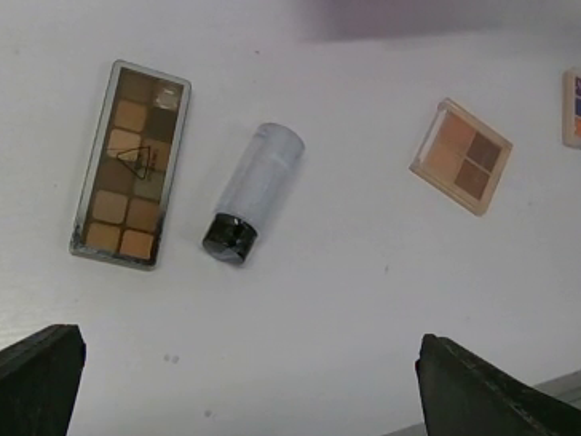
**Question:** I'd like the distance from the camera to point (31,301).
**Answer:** Estimated at 354 mm.

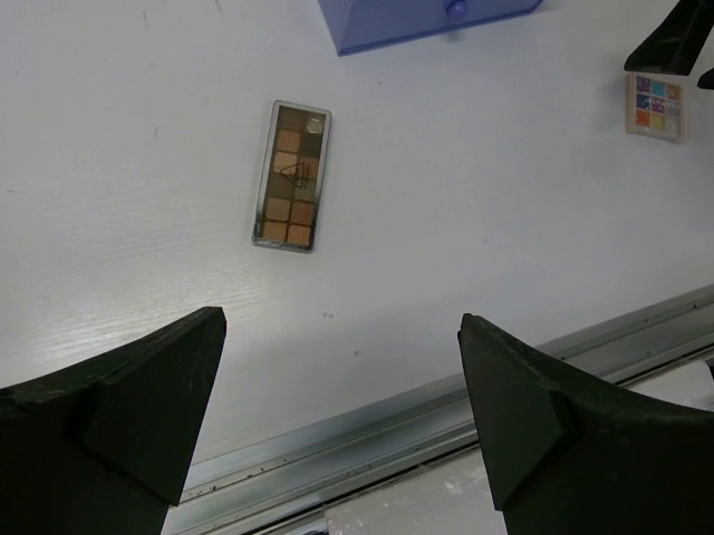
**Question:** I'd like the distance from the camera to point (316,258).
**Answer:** Estimated at 379 mm.

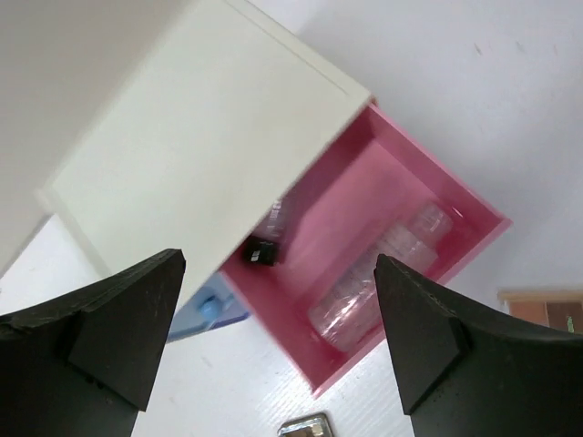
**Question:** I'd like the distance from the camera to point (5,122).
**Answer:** Estimated at 392 mm.

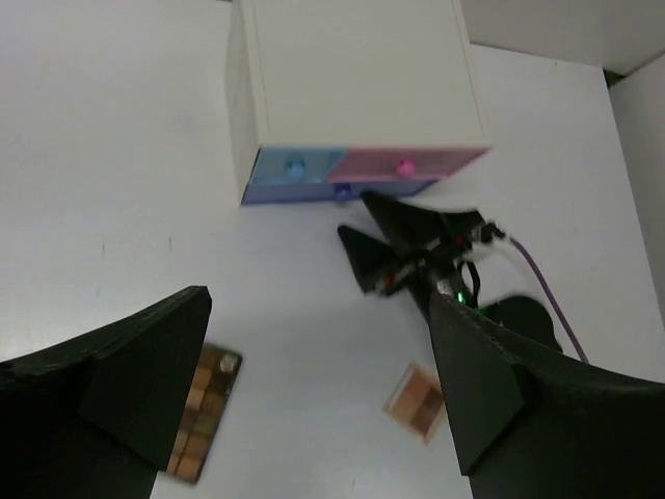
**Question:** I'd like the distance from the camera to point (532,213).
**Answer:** Estimated at 598 mm.

